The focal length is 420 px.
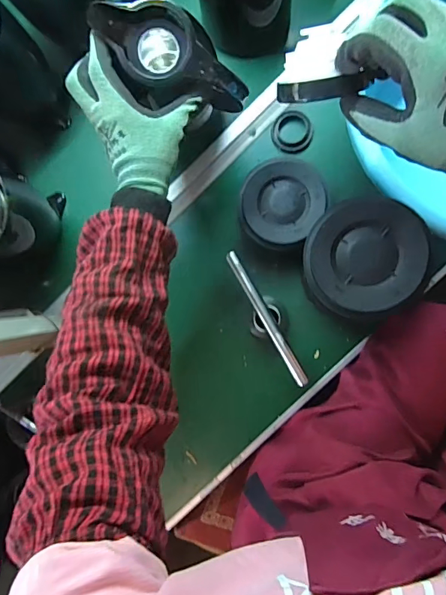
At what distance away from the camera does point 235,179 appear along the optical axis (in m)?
0.64

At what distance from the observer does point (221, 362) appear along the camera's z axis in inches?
25.37

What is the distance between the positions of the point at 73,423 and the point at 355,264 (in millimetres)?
300

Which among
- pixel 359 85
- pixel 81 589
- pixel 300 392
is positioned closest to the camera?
pixel 81 589

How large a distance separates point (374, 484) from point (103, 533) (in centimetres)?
35.1

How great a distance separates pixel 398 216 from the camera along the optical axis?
0.41 meters

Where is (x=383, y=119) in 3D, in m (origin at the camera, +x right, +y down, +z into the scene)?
(0.117, -0.130, 0.305)

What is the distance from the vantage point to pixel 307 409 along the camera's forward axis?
61.6 cm

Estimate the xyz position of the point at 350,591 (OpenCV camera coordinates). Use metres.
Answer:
(0.078, 0.181, 0.257)

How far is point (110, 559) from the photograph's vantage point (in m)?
0.24

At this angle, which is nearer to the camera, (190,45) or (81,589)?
(81,589)

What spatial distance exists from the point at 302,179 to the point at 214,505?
0.52 m

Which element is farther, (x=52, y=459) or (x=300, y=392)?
(x=300, y=392)

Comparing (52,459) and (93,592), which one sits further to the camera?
(52,459)

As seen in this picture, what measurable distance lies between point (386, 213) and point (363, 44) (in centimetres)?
17.7

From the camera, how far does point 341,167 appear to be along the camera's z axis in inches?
23.97

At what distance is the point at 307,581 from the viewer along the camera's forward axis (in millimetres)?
274

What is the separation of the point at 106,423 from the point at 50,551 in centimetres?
9.7

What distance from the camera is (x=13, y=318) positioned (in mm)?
546

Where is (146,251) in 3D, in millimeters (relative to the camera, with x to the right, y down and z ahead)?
(-73, -45, 400)

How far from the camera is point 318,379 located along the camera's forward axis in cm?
62.0

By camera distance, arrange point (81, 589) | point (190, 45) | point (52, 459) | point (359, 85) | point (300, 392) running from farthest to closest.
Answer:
point (300, 392)
point (190, 45)
point (359, 85)
point (52, 459)
point (81, 589)

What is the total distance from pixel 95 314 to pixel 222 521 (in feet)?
1.53
